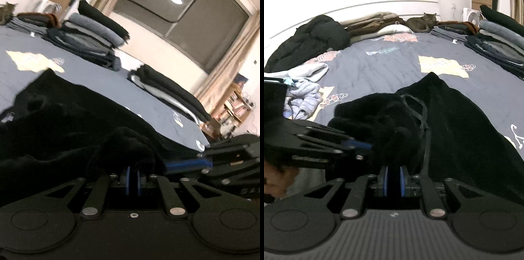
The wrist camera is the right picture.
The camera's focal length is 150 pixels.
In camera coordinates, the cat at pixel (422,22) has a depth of 1049 mm.
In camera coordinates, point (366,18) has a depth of 851 mm.
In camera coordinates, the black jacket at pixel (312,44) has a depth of 761 mm.
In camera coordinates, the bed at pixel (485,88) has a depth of 424 mm.
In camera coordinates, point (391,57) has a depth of 621 mm.
